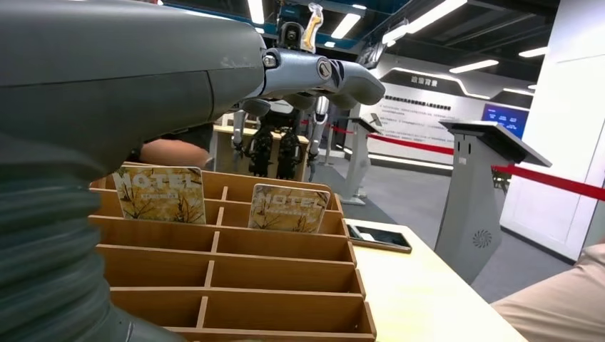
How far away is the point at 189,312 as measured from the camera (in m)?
0.165
